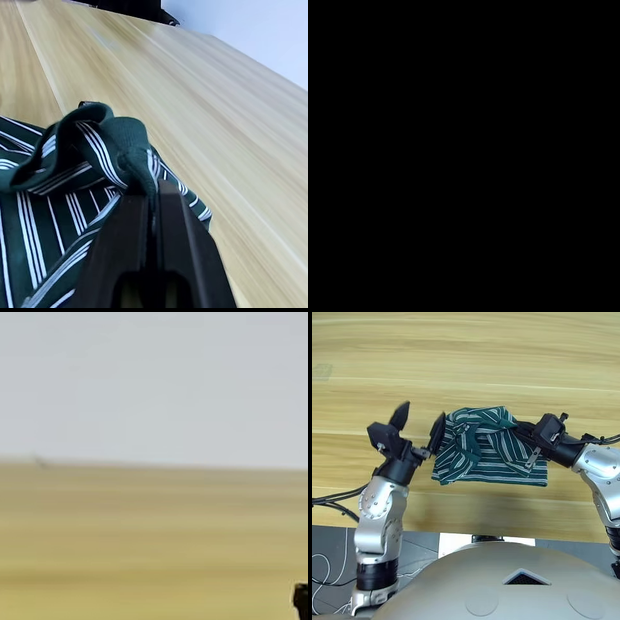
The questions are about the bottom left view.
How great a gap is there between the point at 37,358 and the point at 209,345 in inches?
10.88

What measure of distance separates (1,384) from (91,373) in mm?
138

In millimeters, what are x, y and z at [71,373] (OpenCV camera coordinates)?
(-129, -140, 654)

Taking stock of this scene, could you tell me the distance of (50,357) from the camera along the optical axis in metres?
0.638

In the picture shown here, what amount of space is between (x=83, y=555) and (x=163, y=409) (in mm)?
399

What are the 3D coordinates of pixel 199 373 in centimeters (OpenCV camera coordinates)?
(7.3, -14.8, 71.7)

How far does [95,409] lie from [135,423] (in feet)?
0.235

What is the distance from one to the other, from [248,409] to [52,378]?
34.5 centimetres

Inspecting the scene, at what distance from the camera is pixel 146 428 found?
0.713 m

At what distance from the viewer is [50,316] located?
62.5cm

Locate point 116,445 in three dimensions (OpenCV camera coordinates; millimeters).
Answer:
(-65, -34, 707)

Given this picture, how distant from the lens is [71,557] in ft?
1.180

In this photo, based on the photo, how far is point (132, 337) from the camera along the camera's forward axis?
0.669m

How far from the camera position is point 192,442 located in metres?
0.747

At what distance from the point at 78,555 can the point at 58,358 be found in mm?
375

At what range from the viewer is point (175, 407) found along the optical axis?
72.0 cm

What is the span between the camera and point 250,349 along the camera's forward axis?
732mm

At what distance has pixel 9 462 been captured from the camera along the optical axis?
0.637 metres
